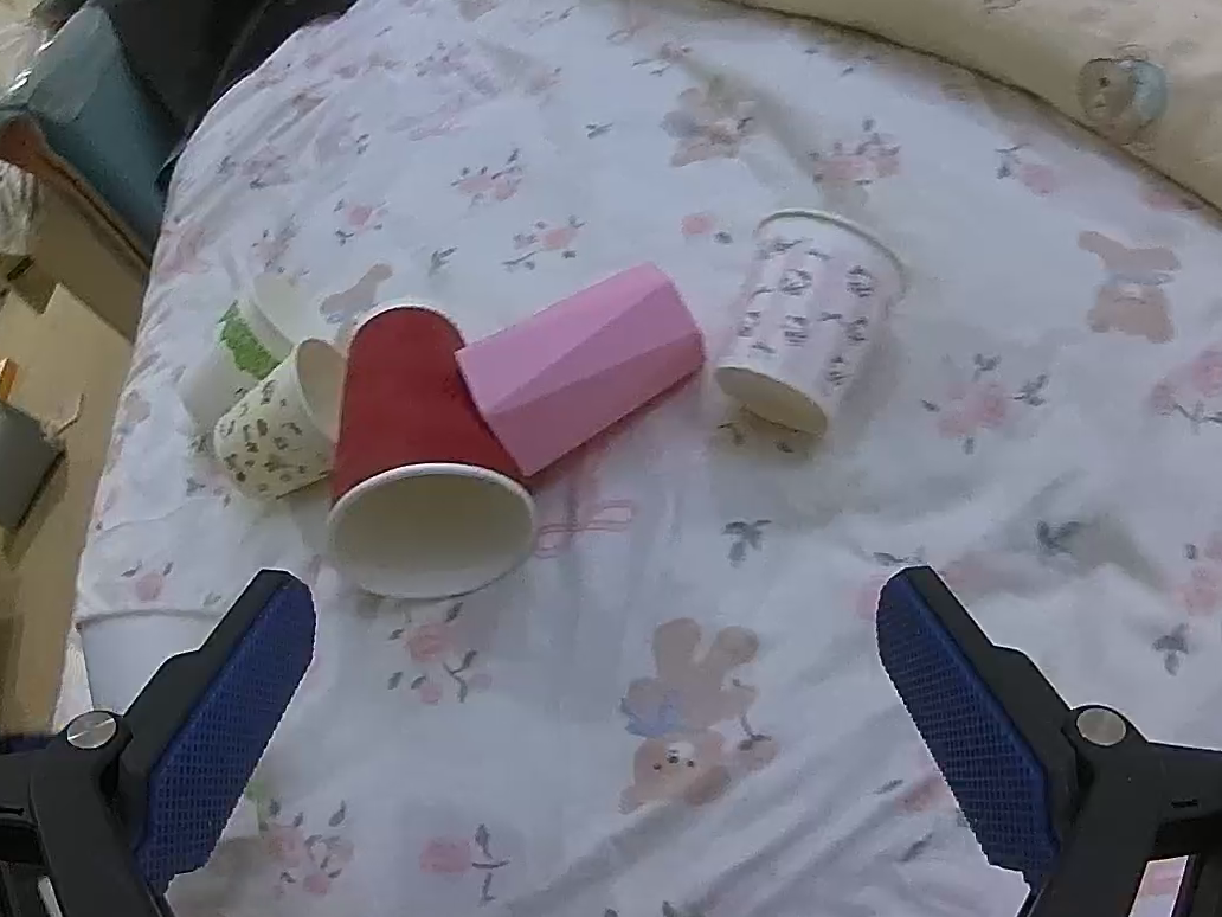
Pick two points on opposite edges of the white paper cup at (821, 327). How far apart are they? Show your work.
Real size ~ 5.5 cm
Opposite edges: (746, 288), (869, 352)
Apparent size = sqrt((869 - 746)**2 + (352 - 288)**2) = 139 px
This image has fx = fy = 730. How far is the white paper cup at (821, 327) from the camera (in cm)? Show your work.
Depth = focal length * real size / apparent size = 730 * 5.5 / 139 = 28.9 cm
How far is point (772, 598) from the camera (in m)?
0.26
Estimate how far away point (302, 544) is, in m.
0.35
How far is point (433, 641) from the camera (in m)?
0.30
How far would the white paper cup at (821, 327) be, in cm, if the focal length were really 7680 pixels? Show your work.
Depth = focal length * real size / apparent size = 7680 * 5.5 / 139 = 303.9 cm
